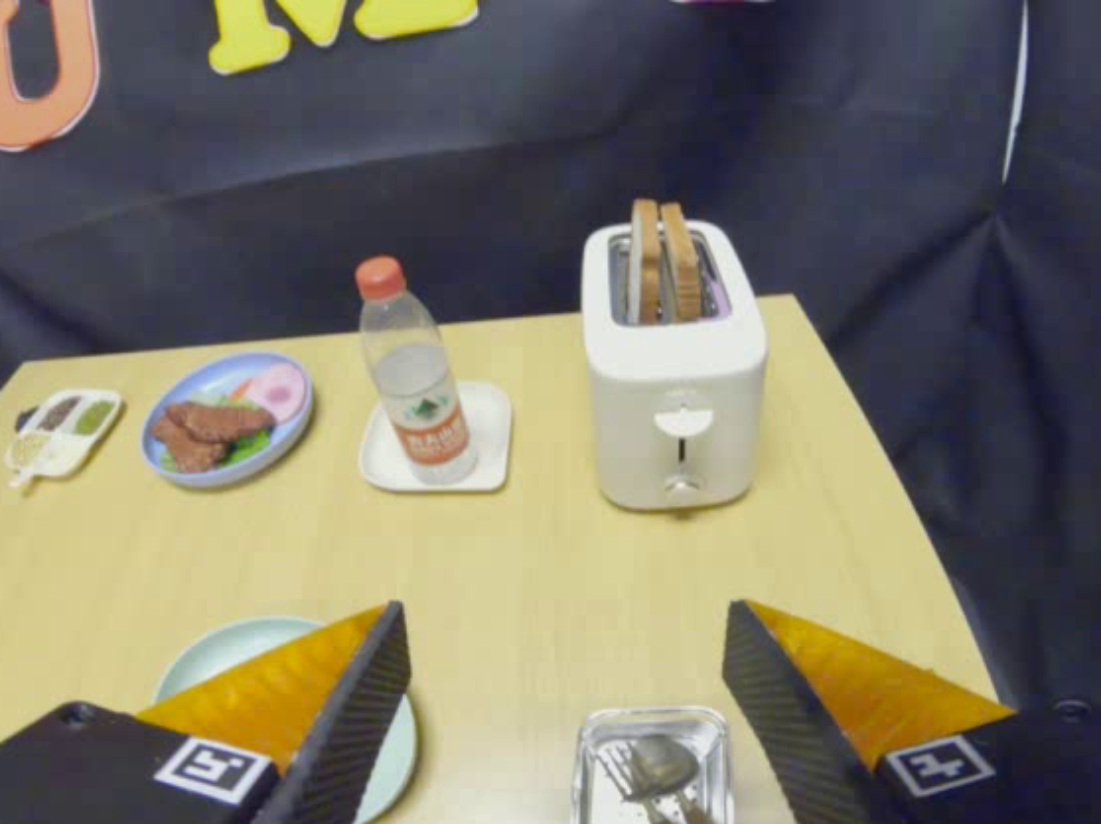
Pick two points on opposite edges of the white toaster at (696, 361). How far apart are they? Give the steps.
True size ~ 11.2 cm
Edges: (590, 371), (763, 356)
Size in pixels = sqrt((763 - 590)**2 + (371 - 356)**2) = 174 px
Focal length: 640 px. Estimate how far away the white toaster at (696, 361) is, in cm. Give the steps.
Distance = focal length * true size / size in pixels = 640 * 11.2 / 174 = 41.2 cm
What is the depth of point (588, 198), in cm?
78.7
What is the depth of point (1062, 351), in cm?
63.1
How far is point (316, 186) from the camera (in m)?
0.743
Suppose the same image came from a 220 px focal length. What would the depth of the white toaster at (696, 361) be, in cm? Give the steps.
Distance = focal length * true size / size in pixels = 220 * 11.2 / 174 = 14.2 cm
